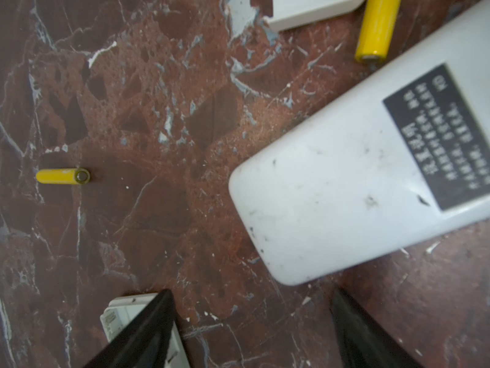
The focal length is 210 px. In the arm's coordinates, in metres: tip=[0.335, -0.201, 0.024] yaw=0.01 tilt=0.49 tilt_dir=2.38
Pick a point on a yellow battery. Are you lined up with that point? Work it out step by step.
Yellow battery: pixel (380, 16)
Spot straight below the gripper: (263, 282)
Error right in the image ~ 0.046 m
Error up in the image ~ 0.106 m
Image right, in the arm's axes = (cos(yaw), sin(yaw)) = (cos(0.01), sin(0.01)) = (1.000, 0.010)
Image up, in the arm's axes = (-sin(yaw), cos(yaw)) = (-0.010, 1.000)
Move = error right * image right + error up * image up = 0.046 * (1.000, 0.010) + 0.106 * (-0.010, 1.000) = (0.045, 0.106) m
Goal = tip + move = (0.335, -0.201) + (0.045, 0.106) = (0.380, -0.095) m
Length of the move = sqrt(0.045**2 + 0.106**2) = 0.115 m
Lined up (within 0.02 m)? 0.115 >= 0.02, so no
